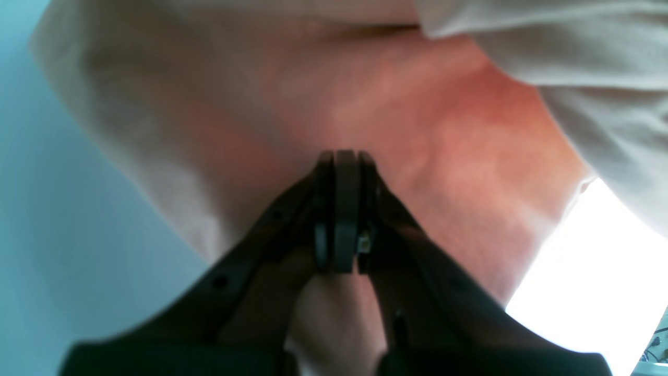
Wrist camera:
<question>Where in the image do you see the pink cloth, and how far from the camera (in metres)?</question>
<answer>(418, 130), 0.133 m</answer>
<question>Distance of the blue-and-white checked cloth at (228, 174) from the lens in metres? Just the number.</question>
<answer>Not in the image.</answer>
